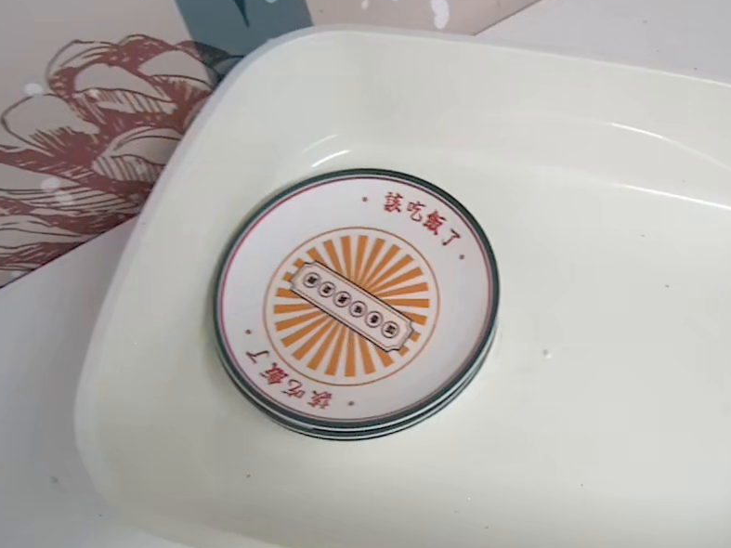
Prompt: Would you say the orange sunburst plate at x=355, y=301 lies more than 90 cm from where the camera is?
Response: No

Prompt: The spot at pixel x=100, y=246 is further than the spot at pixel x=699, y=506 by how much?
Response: 16.3 cm

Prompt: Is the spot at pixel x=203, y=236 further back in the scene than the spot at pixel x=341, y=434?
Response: Yes

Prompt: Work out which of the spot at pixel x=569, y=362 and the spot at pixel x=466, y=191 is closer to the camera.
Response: The spot at pixel x=569, y=362

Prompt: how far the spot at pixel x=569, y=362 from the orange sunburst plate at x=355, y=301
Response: 14.5 cm

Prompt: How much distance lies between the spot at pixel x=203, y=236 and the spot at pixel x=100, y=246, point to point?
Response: 11.3 cm

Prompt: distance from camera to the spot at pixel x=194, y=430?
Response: 39.4 cm

